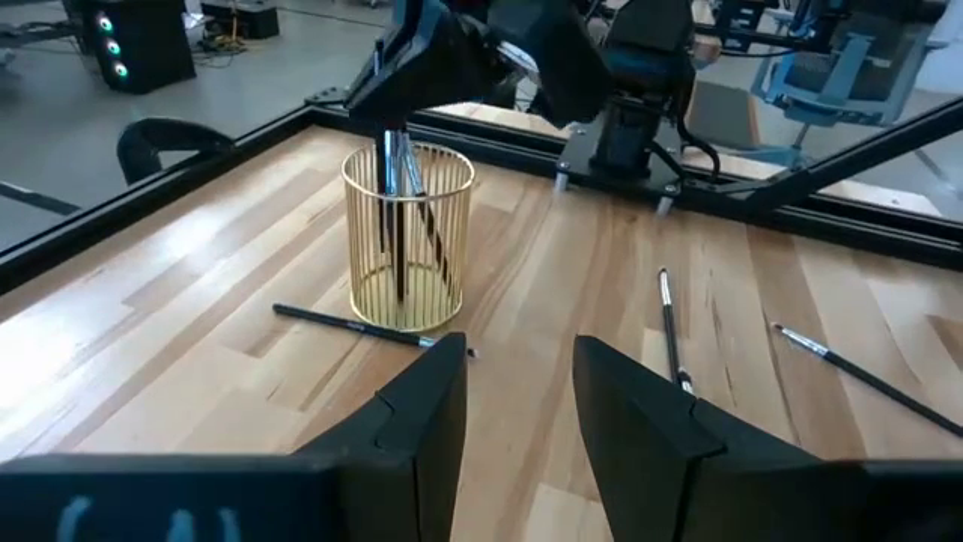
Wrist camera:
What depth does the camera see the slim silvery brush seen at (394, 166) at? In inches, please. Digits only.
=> 11.4
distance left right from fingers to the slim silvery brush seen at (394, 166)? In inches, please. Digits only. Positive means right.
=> -2.5
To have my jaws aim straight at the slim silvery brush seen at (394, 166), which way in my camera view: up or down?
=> up
